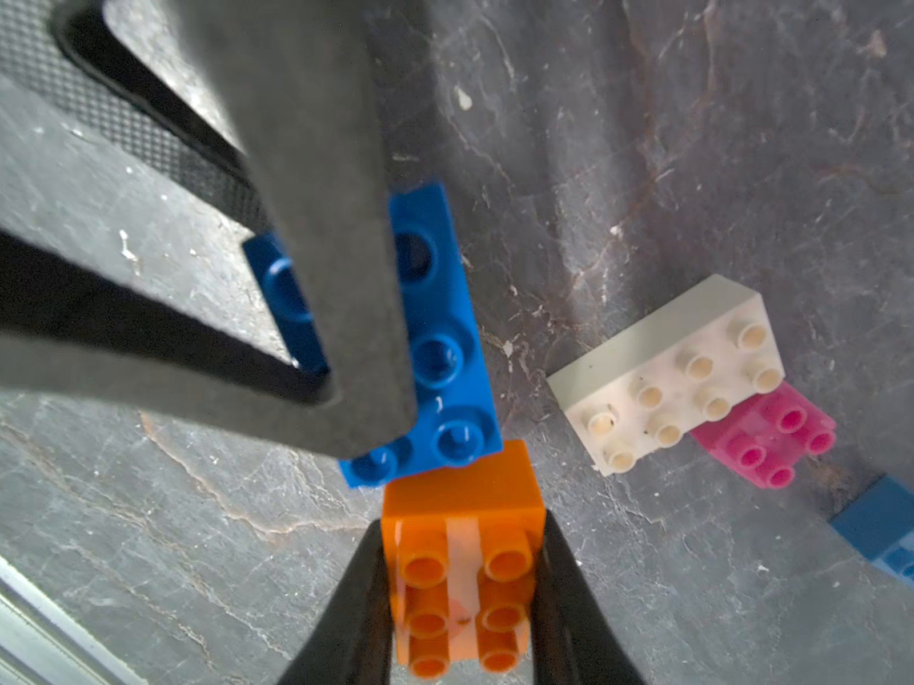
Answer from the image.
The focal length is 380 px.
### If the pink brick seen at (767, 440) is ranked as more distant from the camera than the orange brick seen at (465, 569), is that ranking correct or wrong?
correct

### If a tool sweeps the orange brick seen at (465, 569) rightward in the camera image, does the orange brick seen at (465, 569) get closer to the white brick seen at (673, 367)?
yes

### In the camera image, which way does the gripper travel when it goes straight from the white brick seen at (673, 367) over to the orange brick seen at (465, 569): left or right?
left

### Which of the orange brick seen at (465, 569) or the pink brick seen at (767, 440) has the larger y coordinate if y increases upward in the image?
the pink brick

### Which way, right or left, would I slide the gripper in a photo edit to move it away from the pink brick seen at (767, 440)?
left

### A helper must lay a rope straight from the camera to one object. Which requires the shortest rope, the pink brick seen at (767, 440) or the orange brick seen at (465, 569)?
the orange brick

